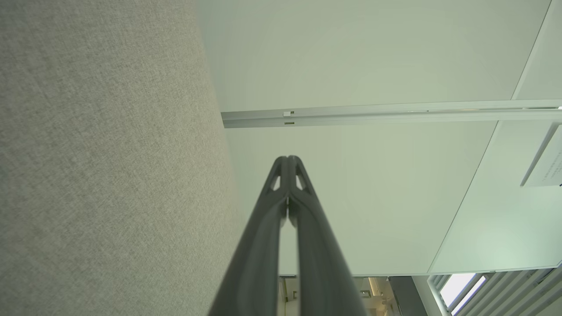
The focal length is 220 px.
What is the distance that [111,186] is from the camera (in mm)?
156

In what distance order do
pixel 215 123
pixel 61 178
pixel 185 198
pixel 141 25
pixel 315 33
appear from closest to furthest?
pixel 61 178
pixel 141 25
pixel 185 198
pixel 215 123
pixel 315 33

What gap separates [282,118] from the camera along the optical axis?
71.3cm

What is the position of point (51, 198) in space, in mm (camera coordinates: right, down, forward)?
(-133, 26, 115)

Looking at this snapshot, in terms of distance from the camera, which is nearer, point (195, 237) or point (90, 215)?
point (90, 215)

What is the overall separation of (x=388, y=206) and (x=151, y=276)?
90.1 cm

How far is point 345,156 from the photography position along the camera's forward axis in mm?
778

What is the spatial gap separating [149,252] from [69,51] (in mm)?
169

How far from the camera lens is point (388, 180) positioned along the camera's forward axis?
821 mm

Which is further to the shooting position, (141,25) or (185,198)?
(185,198)

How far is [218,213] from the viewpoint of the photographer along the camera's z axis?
0.35 metres

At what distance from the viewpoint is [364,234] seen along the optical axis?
0.98 meters

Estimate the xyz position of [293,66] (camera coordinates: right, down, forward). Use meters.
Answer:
(0.034, -0.253, 0.630)

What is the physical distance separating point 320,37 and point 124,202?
1.984ft

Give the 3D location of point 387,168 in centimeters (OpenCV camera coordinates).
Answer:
(39.6, 5.9, 79.4)

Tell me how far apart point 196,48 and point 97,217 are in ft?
0.81

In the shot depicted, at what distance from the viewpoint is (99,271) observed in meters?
0.14

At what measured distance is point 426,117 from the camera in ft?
2.26

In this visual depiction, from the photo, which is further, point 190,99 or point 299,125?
point 299,125

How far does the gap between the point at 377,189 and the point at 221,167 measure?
68.5 cm

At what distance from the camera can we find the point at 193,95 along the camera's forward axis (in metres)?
0.28

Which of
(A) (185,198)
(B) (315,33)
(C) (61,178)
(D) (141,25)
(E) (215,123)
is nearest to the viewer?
(C) (61,178)

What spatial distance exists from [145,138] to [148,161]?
0.02 metres
